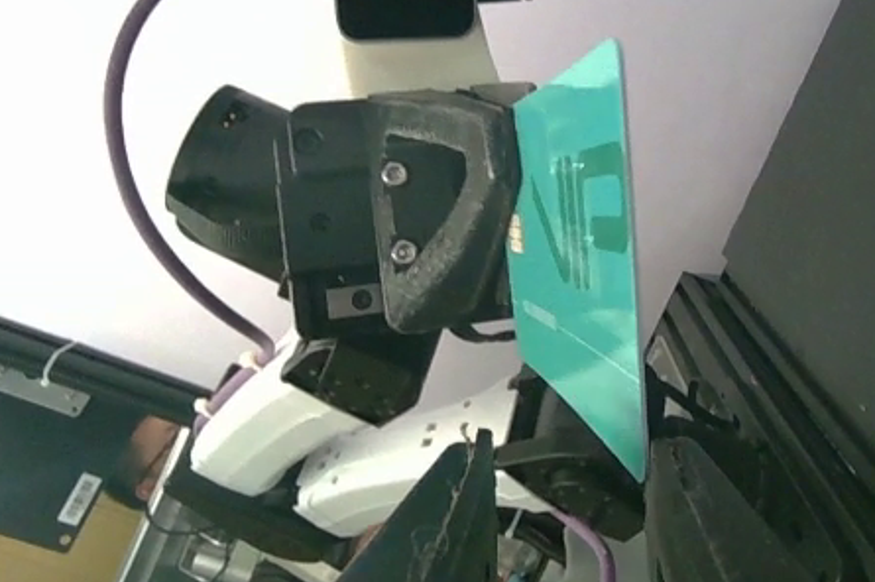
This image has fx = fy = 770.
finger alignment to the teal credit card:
Right: 0mm, then up: 11mm
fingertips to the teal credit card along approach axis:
43mm
